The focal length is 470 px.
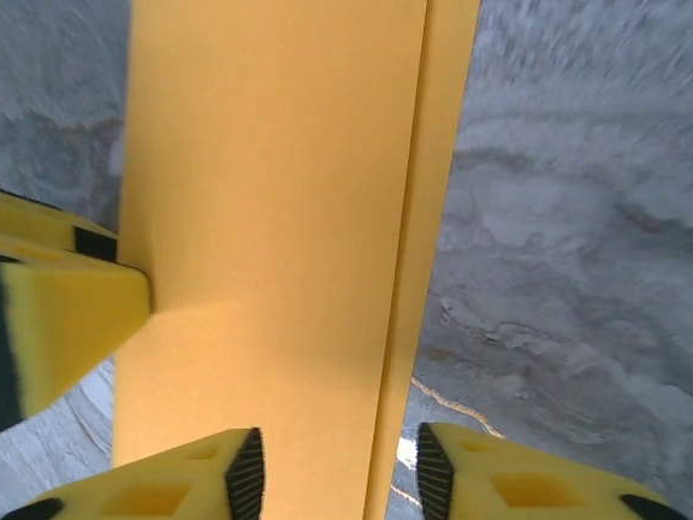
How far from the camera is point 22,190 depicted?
19.6cm

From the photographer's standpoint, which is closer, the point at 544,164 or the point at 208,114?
the point at 544,164

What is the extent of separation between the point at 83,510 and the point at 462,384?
0.079 metres

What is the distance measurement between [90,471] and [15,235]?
10.6 centimetres

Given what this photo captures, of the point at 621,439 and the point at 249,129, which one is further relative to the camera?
the point at 249,129

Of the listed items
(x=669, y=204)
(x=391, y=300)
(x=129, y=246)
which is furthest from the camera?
(x=129, y=246)

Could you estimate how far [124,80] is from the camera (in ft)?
0.520

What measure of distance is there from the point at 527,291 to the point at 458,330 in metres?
0.018

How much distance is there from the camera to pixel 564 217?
9.6cm

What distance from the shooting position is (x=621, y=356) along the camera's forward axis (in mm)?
93

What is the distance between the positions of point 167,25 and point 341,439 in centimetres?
12.0

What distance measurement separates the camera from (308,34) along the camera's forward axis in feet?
0.370

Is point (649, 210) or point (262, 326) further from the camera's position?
point (262, 326)

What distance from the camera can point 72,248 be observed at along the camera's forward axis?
0.148 meters

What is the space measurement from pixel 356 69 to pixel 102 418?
0.161m

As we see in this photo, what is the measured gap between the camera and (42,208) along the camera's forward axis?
0.152 metres

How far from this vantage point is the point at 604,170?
92 mm

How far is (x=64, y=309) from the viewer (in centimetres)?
10.3

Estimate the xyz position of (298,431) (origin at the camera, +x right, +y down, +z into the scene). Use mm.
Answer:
(-13, 46, 125)

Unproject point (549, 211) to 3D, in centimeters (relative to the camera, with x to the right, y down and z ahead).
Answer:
(4.2, -1.0, 9.7)

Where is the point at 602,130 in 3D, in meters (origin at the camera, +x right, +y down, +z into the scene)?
(0.049, -0.025, 0.092)

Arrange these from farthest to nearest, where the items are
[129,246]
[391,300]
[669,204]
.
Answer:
[129,246] > [391,300] > [669,204]

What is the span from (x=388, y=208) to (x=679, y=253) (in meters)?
0.057
